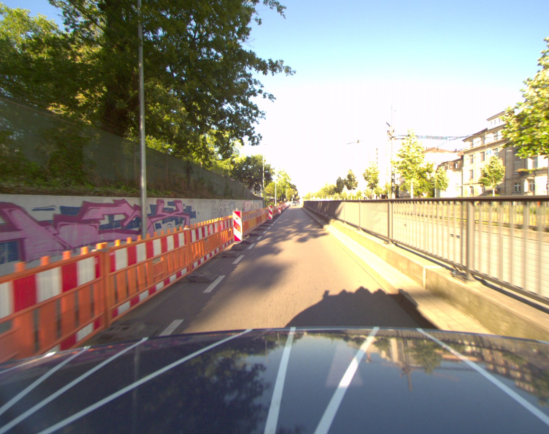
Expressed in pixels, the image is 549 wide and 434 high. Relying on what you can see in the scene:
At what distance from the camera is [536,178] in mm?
36695

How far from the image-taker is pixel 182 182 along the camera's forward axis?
1448 cm

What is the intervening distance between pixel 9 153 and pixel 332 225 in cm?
1117

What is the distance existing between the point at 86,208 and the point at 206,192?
12.3m

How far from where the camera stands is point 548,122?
7300 millimetres

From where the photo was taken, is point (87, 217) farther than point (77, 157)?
No

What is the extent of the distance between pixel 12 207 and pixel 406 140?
66.4 feet

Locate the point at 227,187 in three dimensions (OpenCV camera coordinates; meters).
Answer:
(-4.34, -2.85, 23.69)

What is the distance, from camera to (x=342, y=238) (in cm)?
918

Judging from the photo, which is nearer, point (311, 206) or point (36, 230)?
point (36, 230)

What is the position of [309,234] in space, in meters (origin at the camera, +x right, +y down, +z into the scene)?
(1.76, 0.85, 11.78)

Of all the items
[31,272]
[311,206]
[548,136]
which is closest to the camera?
[31,272]

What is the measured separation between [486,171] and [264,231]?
2825 cm

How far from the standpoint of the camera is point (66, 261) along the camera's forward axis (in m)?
5.71

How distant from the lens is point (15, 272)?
4751mm

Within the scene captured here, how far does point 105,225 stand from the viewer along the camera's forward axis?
6748 millimetres

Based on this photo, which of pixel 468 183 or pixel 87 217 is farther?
pixel 468 183

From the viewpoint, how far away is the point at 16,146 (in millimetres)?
6294

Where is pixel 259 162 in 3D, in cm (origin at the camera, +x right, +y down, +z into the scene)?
(-404, -1574, 7127)

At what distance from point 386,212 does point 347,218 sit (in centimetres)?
421

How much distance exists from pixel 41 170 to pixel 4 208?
296 centimetres

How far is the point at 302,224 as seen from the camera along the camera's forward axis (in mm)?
17353

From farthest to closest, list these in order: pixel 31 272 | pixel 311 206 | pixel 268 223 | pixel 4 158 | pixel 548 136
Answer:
pixel 311 206 → pixel 268 223 → pixel 548 136 → pixel 4 158 → pixel 31 272
